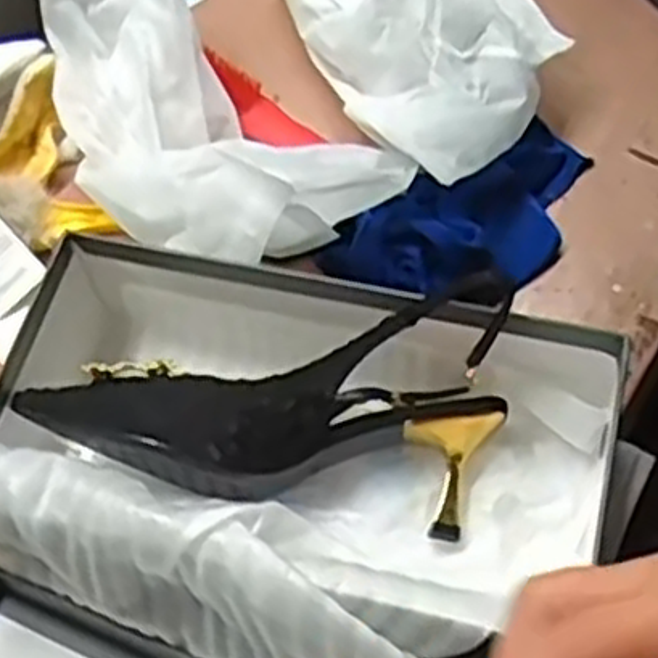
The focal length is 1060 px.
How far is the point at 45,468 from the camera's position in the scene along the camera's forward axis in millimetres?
488

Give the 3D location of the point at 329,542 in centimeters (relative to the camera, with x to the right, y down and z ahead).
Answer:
(0.0, 10.1, 50.5)

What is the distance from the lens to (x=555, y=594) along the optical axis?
344mm

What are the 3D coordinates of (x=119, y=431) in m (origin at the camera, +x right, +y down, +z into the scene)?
(-0.100, 0.049, 0.512)

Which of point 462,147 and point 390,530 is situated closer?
point 390,530

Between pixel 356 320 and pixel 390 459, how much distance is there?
0.258 ft

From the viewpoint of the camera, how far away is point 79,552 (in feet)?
1.552

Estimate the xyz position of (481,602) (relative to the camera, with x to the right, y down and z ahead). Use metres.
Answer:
(0.066, 0.119, 0.463)

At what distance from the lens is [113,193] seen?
0.589 metres

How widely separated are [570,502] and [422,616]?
0.125 m

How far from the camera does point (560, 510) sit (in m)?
0.536

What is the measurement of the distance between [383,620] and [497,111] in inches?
12.06

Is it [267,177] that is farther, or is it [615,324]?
[615,324]

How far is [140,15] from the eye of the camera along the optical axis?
625 mm

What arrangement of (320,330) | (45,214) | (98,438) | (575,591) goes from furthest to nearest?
1. (45,214)
2. (320,330)
3. (98,438)
4. (575,591)

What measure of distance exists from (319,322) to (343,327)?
0.013 metres

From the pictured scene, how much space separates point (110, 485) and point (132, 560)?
34mm

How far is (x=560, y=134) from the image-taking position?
681 mm

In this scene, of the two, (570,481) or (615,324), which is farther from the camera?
(615,324)

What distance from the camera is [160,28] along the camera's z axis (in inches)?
24.33

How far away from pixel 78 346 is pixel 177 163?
130mm

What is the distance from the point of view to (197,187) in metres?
0.557

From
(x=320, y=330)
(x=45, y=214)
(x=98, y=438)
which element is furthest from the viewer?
(x=45, y=214)
